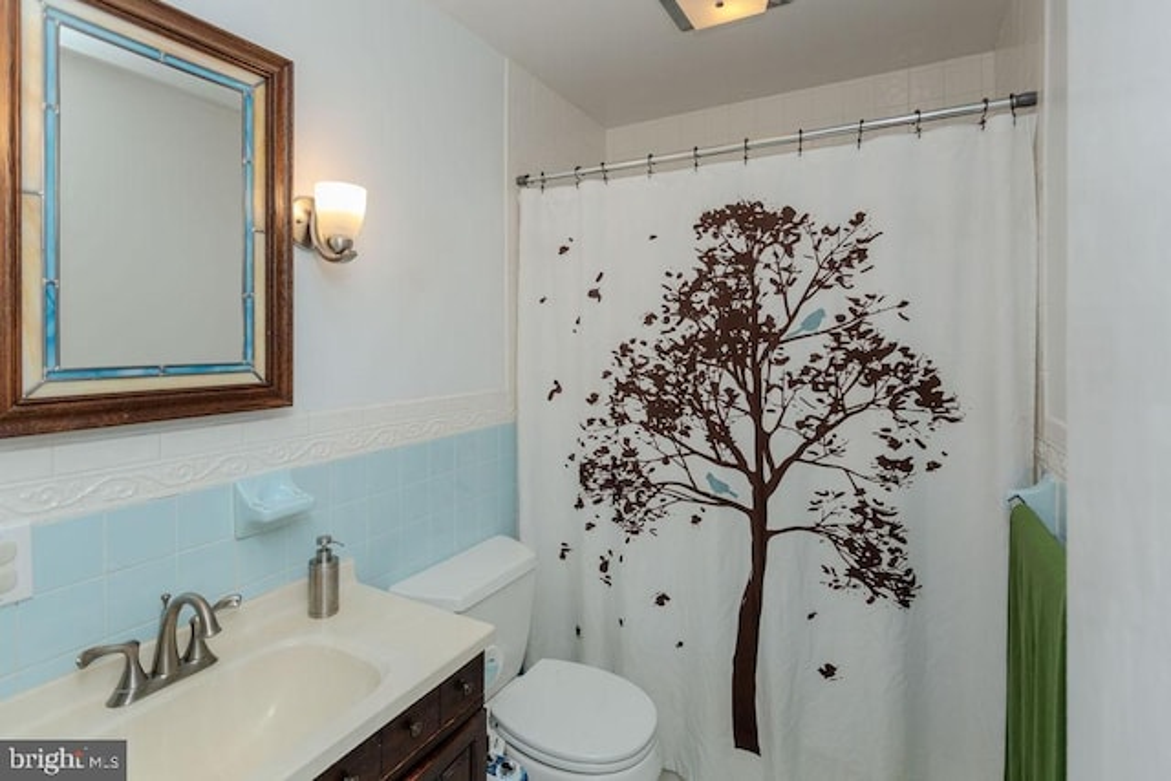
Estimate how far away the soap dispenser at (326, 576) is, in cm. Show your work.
Endpoints: (324, 534), (324, 618)
Real size ≈ 19.2 cm
Size in the image = 618 - 534 = 84 px
Focal length ≈ 580 px
Distance = focal length * real size / size in the image = 580 * 19.2 / 84 = 132.6 cm
